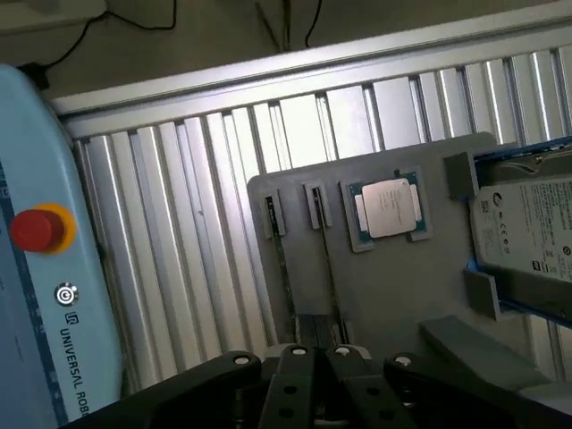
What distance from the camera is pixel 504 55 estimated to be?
0.956 feet

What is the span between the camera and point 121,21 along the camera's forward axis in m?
1.10

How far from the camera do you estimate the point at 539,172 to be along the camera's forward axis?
200 millimetres

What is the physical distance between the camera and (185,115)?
0.29 meters

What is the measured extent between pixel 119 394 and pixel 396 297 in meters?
0.23

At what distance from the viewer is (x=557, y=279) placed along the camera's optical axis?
0.665 feet

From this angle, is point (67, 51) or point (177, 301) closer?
point (177, 301)

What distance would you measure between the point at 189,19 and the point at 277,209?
1083 mm

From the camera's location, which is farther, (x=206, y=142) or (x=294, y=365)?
(x=206, y=142)

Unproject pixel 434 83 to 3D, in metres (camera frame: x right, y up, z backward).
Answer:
(0.125, 0.113, -0.292)

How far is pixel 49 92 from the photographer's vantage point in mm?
1103

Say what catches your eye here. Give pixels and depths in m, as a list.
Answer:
- teach pendant (37, 305): 0.255 m
- ram (329, 269): 0.285 m
- red stop button (37, 229): 0.231 m
- grey fixture tray (393, 305): 0.288 m
- hard drive (527, 227): 0.217 m
- slatted table (178, 223): 0.296 m

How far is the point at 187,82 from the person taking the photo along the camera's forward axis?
289 mm

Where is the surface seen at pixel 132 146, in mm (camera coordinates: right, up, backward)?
(-129, 61, -297)

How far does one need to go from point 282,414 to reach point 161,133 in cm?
26.4

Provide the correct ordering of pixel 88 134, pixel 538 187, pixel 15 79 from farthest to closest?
1. pixel 88 134
2. pixel 15 79
3. pixel 538 187

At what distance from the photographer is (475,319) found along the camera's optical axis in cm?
28.9

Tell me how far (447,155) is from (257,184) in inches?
6.15
